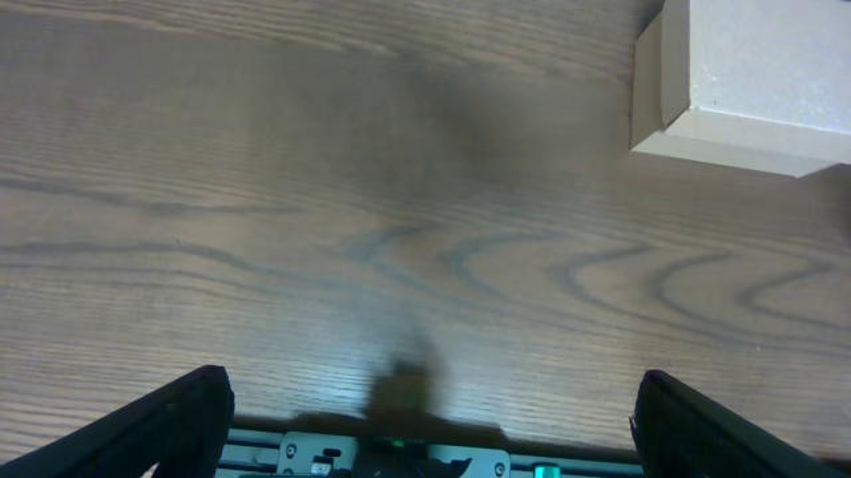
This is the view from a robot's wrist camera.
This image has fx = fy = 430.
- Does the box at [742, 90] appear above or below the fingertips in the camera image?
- above
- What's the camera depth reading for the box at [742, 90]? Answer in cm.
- 36.2 cm
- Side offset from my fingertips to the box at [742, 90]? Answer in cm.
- right: 26.5 cm
